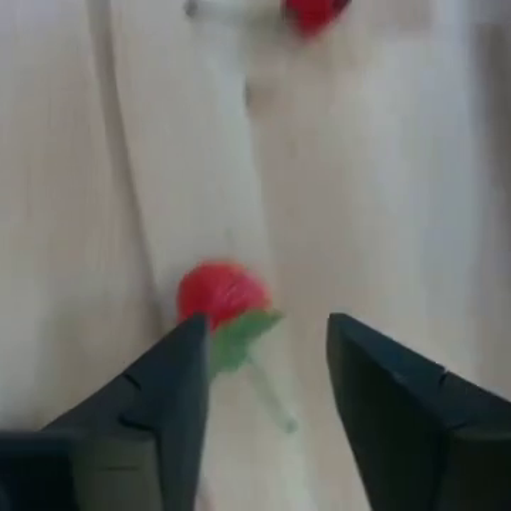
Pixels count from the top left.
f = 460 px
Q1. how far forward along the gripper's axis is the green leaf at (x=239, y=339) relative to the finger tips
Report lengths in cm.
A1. The green leaf at (x=239, y=339): 2.4 cm.

